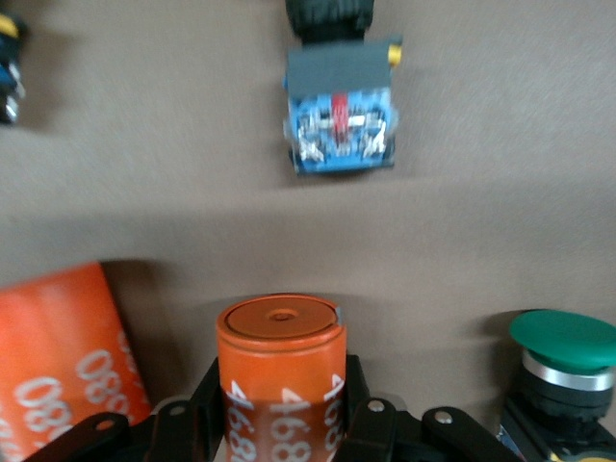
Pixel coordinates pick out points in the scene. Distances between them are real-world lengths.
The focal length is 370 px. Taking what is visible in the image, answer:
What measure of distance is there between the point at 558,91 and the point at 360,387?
0.434ft

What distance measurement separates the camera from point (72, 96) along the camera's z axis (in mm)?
145

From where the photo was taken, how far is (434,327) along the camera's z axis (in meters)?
0.156

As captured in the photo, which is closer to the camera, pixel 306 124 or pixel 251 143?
pixel 306 124

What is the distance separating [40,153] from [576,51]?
0.691 feet

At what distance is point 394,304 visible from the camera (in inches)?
6.09

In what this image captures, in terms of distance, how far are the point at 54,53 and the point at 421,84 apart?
0.142 m

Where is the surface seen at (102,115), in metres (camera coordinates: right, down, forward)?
(-0.082, -0.047, 0.146)

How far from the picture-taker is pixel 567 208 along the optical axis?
0.146m

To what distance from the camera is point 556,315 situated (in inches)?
5.84

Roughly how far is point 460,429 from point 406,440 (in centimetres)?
1.5

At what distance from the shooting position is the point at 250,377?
11.6cm

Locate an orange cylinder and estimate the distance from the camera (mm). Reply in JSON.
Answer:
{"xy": [280, 376], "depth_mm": 114}

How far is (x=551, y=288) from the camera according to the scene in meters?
0.152

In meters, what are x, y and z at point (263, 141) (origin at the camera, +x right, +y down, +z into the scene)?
(-0.019, -0.037, 0.146)

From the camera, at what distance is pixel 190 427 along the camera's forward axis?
105 mm

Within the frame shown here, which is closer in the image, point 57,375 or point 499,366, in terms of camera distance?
point 57,375
